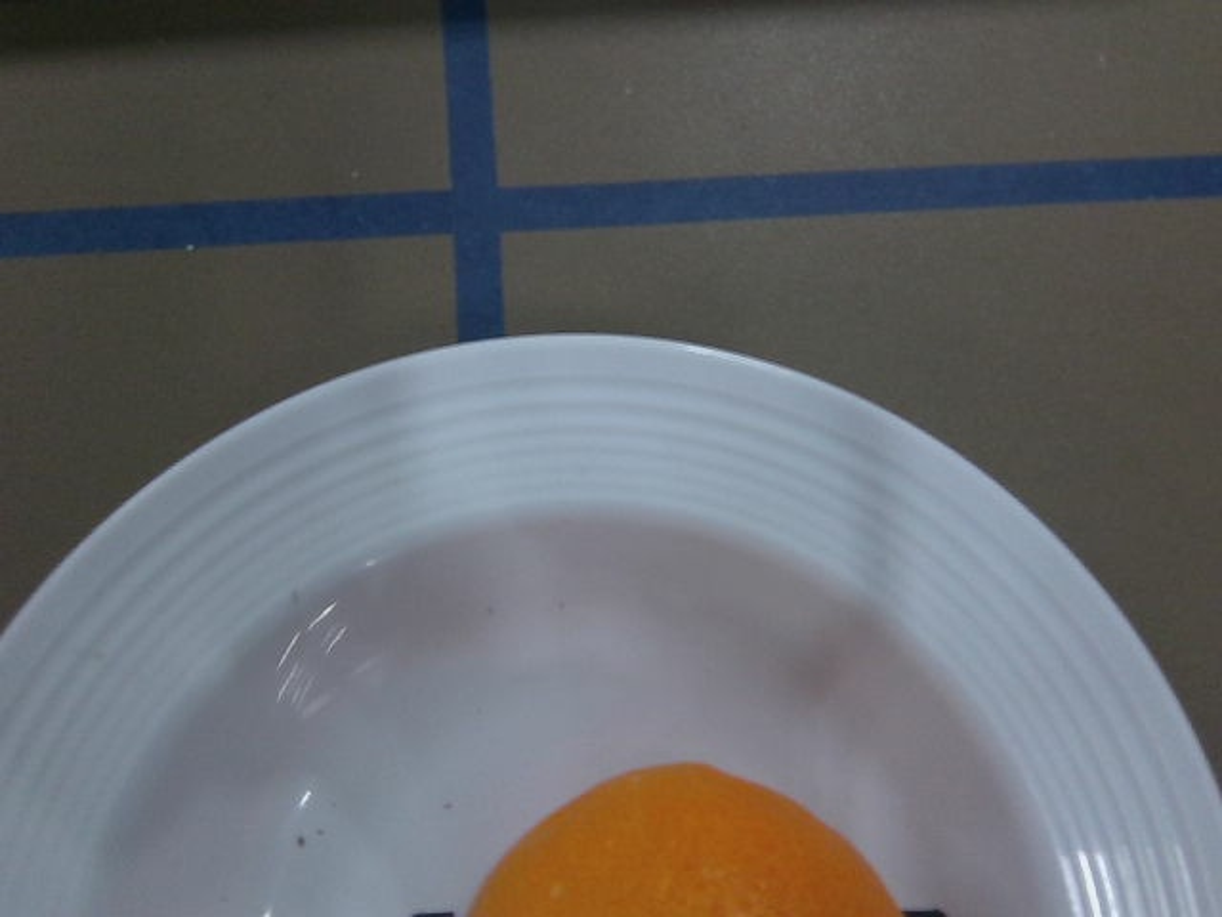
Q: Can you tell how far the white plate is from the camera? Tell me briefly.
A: About 16 centimetres.
